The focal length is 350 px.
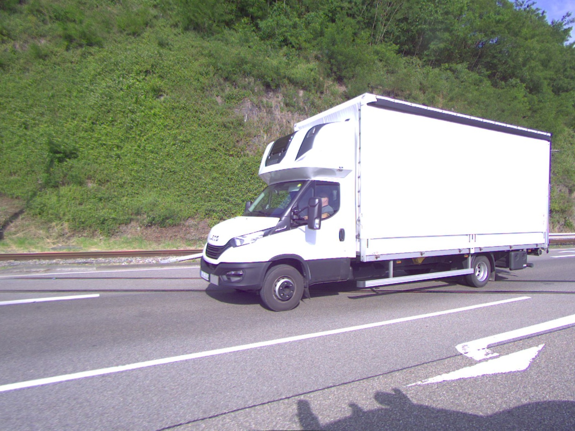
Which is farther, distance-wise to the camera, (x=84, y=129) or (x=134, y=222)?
(x=84, y=129)

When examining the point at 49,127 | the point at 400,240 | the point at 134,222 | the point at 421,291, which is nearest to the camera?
the point at 400,240

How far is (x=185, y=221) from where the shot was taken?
1793cm

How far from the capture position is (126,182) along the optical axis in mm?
19156

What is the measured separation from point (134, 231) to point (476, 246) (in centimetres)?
1447

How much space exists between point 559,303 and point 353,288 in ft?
12.6

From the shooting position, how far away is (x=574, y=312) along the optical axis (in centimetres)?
583

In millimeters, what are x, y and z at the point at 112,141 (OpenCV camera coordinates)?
(-10385, -4245, 21359)

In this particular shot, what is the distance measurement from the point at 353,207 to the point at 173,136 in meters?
19.6

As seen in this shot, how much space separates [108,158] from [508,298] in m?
20.2

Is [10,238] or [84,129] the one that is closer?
[10,238]

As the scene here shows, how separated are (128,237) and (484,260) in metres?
14.4

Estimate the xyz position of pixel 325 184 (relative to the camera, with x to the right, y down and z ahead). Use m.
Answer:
(0.73, -0.58, 6.79)

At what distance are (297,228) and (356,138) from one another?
1955 millimetres

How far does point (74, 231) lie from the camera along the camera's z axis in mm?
16067

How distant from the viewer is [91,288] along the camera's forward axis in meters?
7.55

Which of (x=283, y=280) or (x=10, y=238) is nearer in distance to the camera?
(x=283, y=280)

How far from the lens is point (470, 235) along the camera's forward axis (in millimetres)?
7642

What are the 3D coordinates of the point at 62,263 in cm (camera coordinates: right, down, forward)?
(-693, 143, 1107)

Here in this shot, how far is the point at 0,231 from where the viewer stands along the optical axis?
15.2 meters

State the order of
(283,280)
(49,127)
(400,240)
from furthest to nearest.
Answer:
1. (49,127)
2. (400,240)
3. (283,280)

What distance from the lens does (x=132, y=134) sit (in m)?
22.1

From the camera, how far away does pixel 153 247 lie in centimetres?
1587
